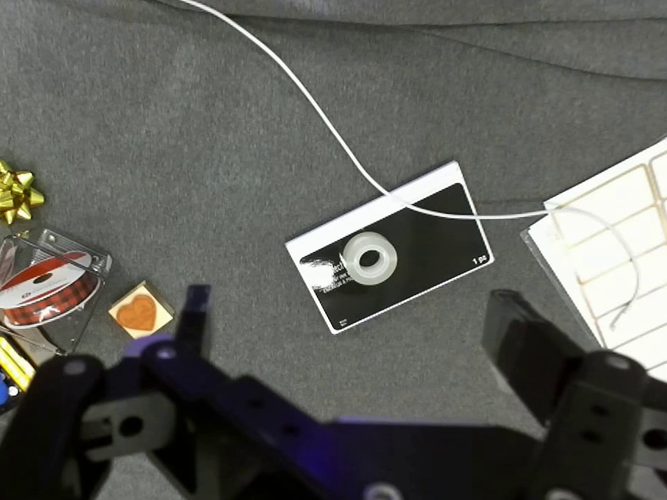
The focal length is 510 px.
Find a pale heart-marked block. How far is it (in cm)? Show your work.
Pixel: (142, 313)
Edges: (126, 294), (156, 331)
Apparent size = sqrt((156 - 126)^2 + (331 - 294)^2) = 48 px
Actual size ≈ 5.3 cm
Depth = focal length * actual size / apparent size = 510 * 5.3 / 48 = 56.3 cm
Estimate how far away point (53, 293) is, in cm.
46.7
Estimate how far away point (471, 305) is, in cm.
57.8
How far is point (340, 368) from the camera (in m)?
0.605
